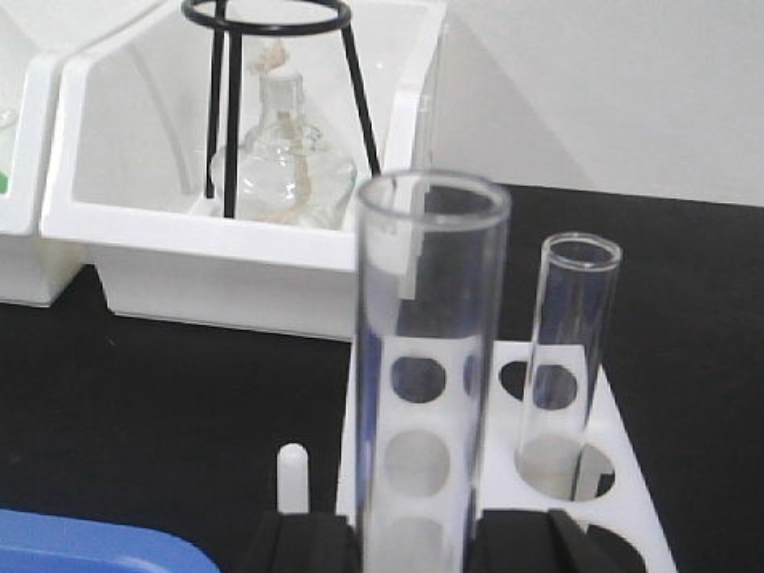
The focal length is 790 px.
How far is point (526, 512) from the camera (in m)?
0.114
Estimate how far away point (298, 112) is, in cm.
41.6
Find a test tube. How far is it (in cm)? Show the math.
Location: (580, 263)
Edges: (541, 489), (584, 234)
Span in the image = √((584 - 541)² + (489 - 234)²) = 259 px
Actual span ≈ 5.7 cm
Distance = focal length × actual span / span in the image = 790 × 5.7 / 259 = 17.4 cm
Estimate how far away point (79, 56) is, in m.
0.356
